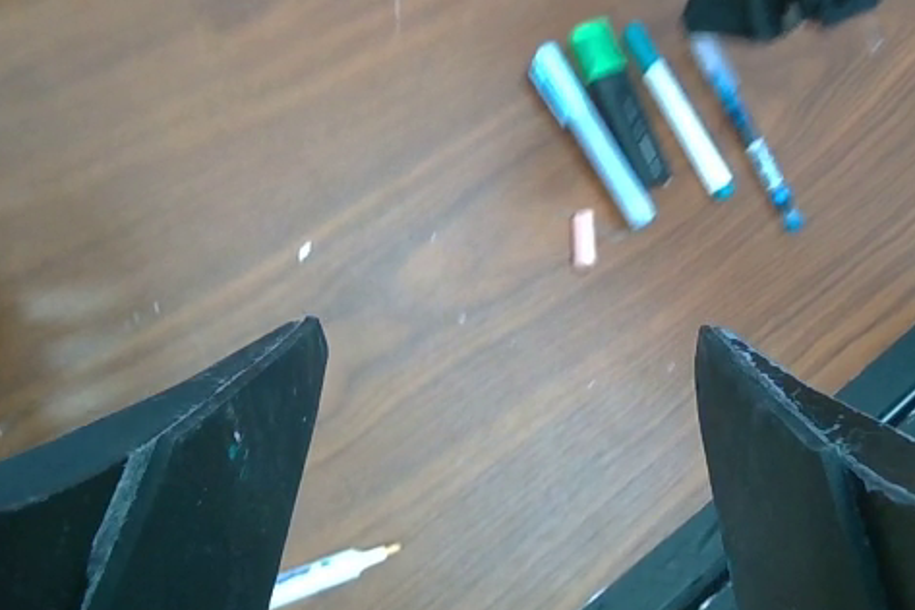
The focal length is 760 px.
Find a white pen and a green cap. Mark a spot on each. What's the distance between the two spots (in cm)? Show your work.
White pen: at (550, 72), depth: about 43.6 cm
Green cap: at (594, 43), depth: about 45.2 cm
Offset across the image: about 3.4 cm
Depth offset = 45.2 - 43.6 = 1.6 cm
Distance = sqrt(offset across the image^2 + depth offset^2) = sqrt(3.4^2 + 1.6^2) = 3.8 cm
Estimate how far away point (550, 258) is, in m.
0.42
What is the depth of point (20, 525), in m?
0.06
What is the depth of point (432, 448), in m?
0.38
